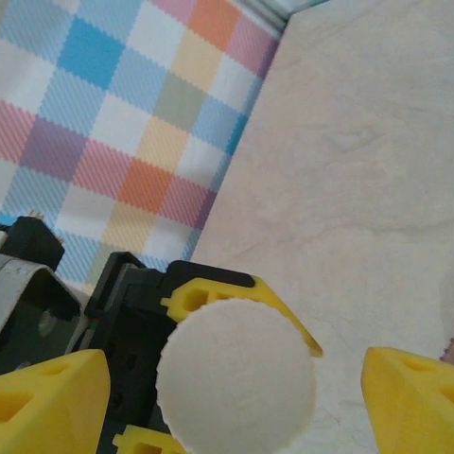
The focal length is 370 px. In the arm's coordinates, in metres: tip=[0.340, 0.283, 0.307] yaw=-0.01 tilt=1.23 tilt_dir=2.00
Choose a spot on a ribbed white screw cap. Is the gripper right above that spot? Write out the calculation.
Ribbed white screw cap: pixel (236, 374)
Going straight down, the gripper lands at: (233, 368)
Offset right in the picture ≈ 0.002 m
Offset up in the picture ≈ -0.002 m
Picture right, in the arm's axes = (cos(yaw), sin(yaw)) = (cos(-0.01), sin(-0.01)) = (1.000, -0.010)
Picture up, in the arm's axes = (-sin(yaw), cos(yaw)) = (0.010, 1.000)
Move = offset right × picture right + offset up × picture up = 0.002 × (1.000, -0.010) + (-0.002) × (0.010, 1.000) = (0.002, -0.002) m
Goal = tip + move = (0.340, 0.283) + (0.002, -0.002) = (0.342, 0.281) m
Distance to move = √(0.002² + (-0.002)²) = 0.003 m
Lined up (within 0.02 m)? 0.003 < 0.02, so yes
